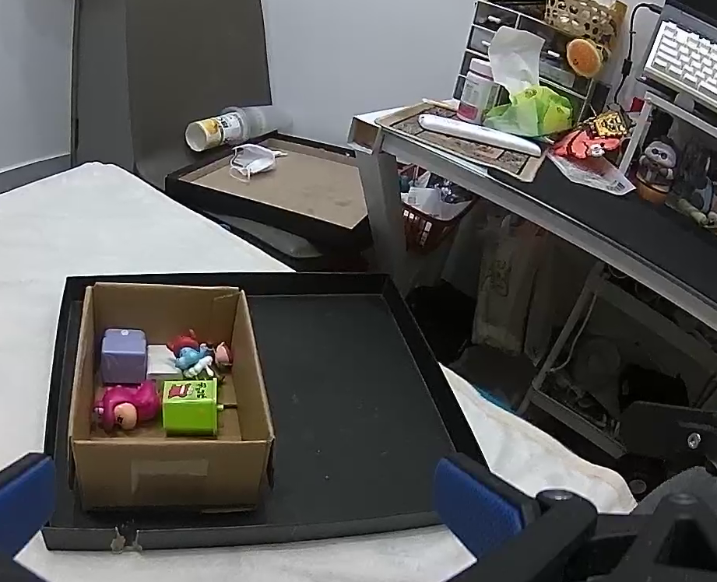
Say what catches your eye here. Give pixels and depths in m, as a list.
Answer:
- purple cube [123,354]: 0.515 m
- cluttered desk [643,222]: 0.680 m
- grey chair [199,66]: 1.144 m
- cardboard box [168,478]: 0.410 m
- green box [189,406]: 0.491 m
- black tray [355,408]: 0.614 m

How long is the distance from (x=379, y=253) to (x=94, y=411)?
1.964ft

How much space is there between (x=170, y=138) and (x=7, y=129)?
37.54 inches

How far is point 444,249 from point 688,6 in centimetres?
69.9

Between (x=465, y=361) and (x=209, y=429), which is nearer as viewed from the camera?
(x=209, y=429)

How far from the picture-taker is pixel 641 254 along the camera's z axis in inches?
23.00

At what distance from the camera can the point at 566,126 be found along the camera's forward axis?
0.809 metres

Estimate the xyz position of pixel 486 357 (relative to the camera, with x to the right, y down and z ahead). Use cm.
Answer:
(26.7, 13.4, 117.9)

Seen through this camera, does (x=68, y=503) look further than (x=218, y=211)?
No

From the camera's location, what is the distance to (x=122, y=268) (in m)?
0.724

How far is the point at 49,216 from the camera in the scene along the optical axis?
791mm

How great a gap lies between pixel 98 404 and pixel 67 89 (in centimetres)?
169.8

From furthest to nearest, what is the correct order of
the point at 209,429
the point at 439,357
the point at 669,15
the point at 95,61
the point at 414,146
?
1. the point at 95,61
2. the point at 439,357
3. the point at 669,15
4. the point at 414,146
5. the point at 209,429

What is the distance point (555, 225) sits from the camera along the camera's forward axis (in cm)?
63.3

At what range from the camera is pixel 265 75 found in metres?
1.321

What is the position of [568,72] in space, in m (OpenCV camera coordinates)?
(0.347, -0.345, 0.841)

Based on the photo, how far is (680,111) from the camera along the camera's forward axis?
2.233 ft

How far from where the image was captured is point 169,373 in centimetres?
54.1
